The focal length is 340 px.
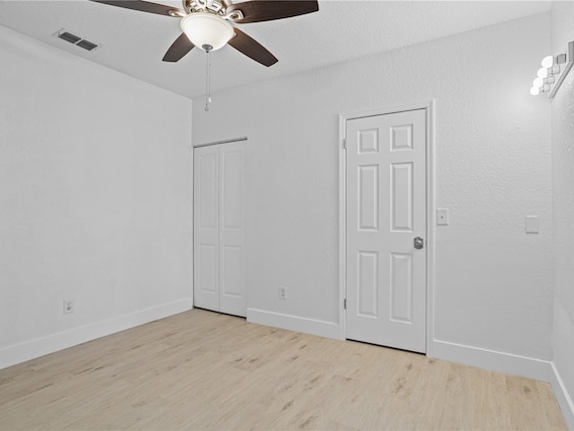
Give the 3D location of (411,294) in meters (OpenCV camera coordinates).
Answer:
(1.04, 0.66, 2.78)

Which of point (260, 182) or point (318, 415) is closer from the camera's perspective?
point (318, 415)

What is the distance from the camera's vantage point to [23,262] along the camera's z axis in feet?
9.17

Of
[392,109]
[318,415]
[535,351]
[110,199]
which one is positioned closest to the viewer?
[318,415]

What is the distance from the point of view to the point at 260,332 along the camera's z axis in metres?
3.34

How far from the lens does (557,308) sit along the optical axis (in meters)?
2.13

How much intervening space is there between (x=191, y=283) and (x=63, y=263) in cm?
148

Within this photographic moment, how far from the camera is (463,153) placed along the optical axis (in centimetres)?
256

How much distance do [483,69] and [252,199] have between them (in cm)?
239

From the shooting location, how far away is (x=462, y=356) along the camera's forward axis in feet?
8.35

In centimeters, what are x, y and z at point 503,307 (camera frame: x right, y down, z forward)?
(158, 67, 241)

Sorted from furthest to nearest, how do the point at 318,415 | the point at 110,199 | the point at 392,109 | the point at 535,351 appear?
the point at 110,199 > the point at 392,109 > the point at 535,351 > the point at 318,415

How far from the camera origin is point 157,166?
3.84m

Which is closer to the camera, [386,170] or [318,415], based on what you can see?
[318,415]

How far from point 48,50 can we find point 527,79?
3791 millimetres

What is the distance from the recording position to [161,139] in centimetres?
388

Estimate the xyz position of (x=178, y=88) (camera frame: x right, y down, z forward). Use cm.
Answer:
(-121, -142, 387)

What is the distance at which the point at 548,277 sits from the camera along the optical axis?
2283 millimetres

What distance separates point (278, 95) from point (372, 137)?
114 cm

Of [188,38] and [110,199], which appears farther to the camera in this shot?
[110,199]

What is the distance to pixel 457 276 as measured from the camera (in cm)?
259

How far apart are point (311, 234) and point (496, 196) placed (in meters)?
1.59

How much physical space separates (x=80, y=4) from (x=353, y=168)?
2346 millimetres
